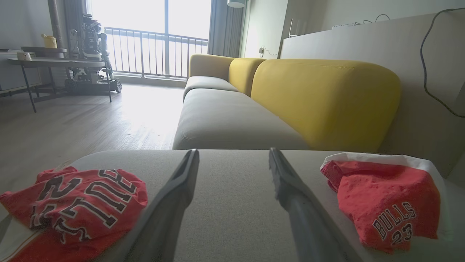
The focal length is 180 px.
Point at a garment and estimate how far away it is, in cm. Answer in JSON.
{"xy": [388, 186], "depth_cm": 24.7}
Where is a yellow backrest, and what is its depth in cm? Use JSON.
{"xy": [333, 97], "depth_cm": 68.2}
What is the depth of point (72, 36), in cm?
187.4
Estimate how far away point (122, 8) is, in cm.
262.0
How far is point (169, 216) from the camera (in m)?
0.063
